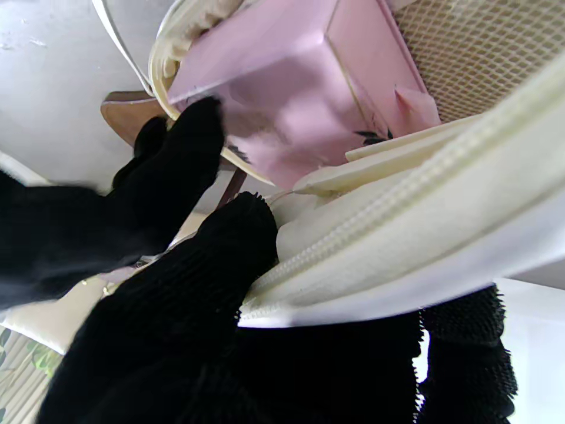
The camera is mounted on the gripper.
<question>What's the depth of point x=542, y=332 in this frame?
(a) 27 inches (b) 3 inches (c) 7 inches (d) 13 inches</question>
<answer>d</answer>
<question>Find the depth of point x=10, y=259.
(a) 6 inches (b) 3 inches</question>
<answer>b</answer>
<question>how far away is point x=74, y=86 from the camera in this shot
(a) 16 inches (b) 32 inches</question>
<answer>a</answer>
